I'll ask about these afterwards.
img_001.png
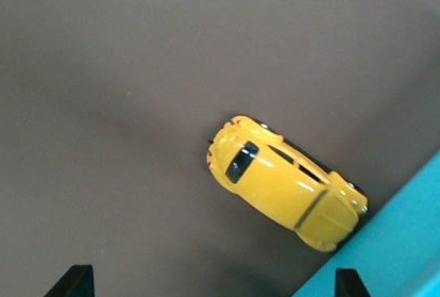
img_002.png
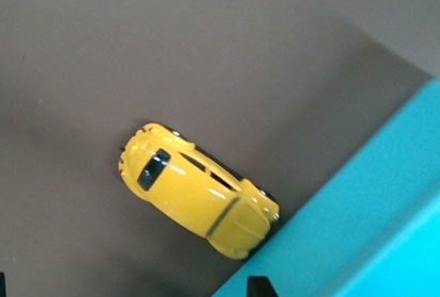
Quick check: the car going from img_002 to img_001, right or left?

Right.

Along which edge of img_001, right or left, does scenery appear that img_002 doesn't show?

Left.

